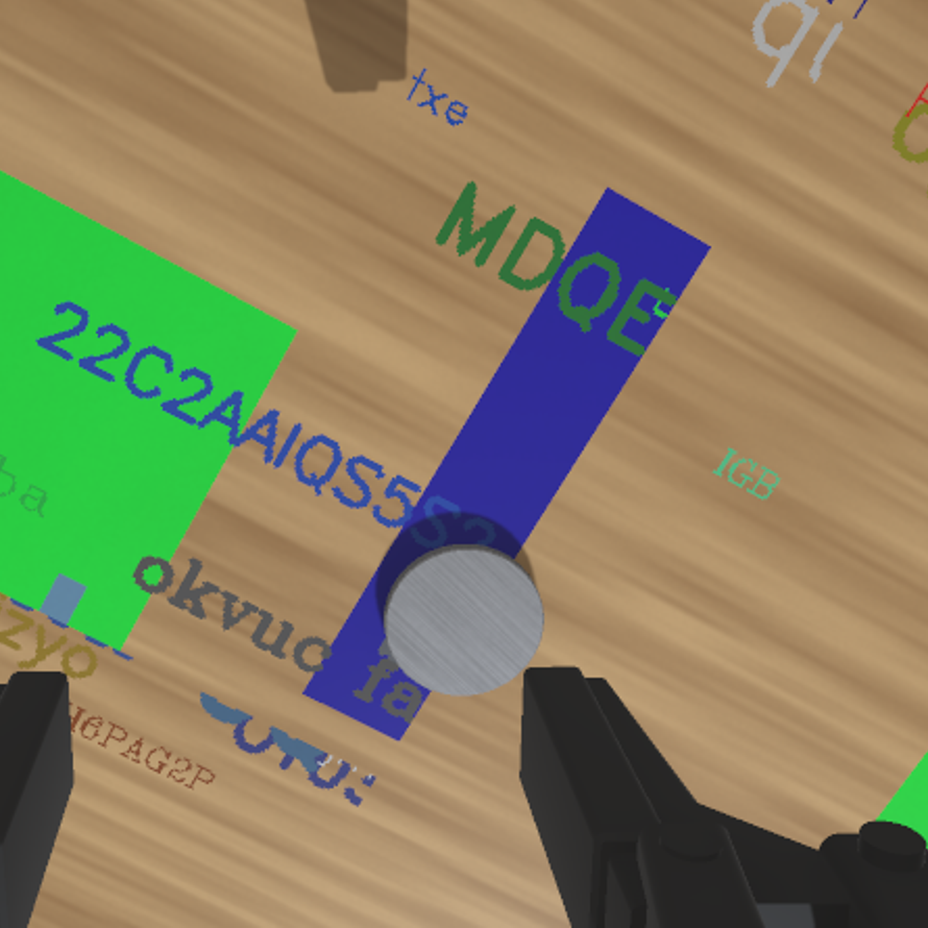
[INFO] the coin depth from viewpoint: 0.157 m
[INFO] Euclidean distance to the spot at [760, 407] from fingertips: 0.070 m
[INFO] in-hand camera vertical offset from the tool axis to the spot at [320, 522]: 0.012 m up
